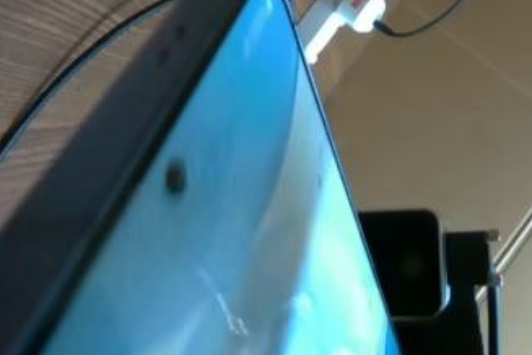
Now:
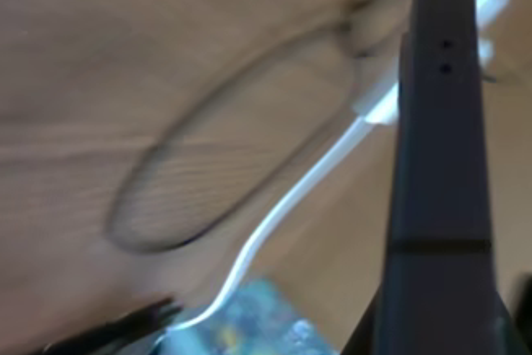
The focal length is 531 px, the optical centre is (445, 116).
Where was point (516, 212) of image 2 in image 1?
[452, 168]
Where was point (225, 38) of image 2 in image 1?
[64, 1]
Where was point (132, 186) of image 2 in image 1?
out of view
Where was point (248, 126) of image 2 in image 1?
hidden
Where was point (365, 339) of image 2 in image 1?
on the gripper
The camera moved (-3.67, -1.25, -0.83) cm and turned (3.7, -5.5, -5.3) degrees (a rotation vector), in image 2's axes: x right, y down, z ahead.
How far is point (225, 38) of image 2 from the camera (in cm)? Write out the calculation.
Match in image 1: (64, 1)
Lens distortion: too large to triangulate
Depth ~ 28.2 cm
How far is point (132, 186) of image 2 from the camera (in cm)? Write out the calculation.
Match in image 1: out of view, so can't triangulate
Depth ~ 32.1 cm
